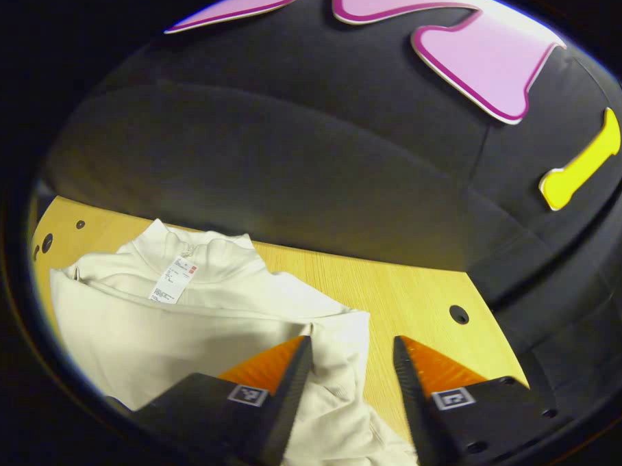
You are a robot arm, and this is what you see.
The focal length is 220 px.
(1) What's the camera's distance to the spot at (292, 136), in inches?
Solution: about 7.2 inches
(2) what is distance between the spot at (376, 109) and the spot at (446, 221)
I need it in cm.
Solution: about 20.7 centimetres
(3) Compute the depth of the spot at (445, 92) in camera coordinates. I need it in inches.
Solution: about 4.8 inches
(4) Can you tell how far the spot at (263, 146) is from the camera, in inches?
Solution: about 7.5 inches
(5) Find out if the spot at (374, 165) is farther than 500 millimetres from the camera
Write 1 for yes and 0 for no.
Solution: 0
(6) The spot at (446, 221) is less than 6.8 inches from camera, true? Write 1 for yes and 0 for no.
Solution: 0
